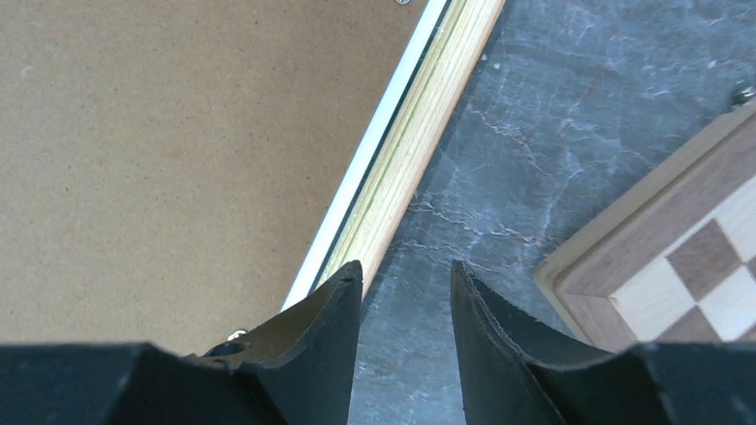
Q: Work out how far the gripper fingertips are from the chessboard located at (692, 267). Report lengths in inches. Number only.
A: 5.7
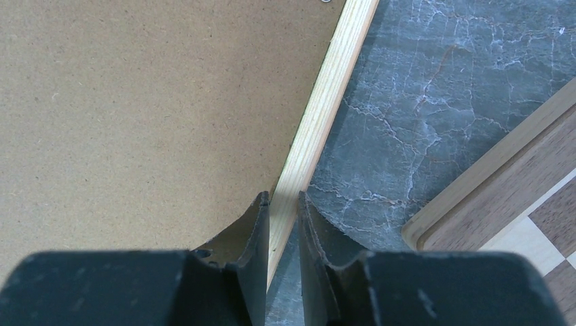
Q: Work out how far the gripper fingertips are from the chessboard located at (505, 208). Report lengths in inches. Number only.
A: 4.3
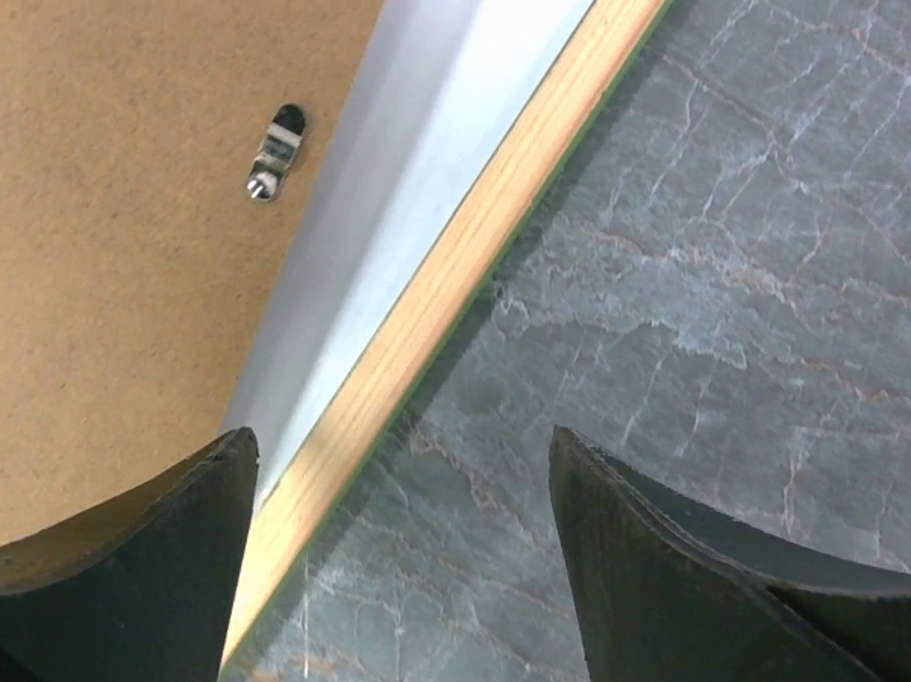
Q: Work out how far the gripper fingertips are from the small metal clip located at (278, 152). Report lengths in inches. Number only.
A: 3.4
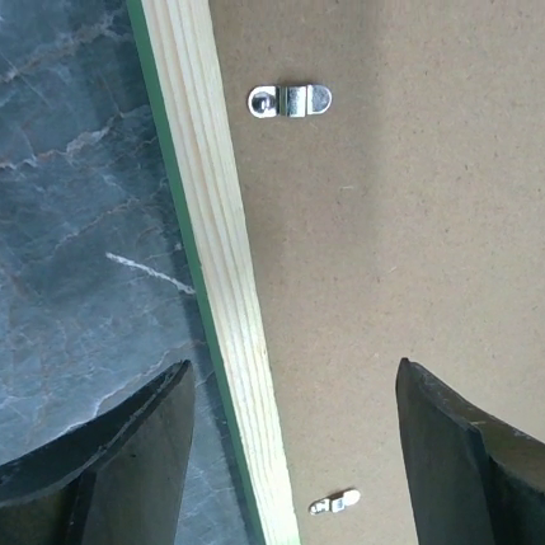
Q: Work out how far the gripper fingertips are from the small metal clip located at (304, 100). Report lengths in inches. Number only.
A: 3.0
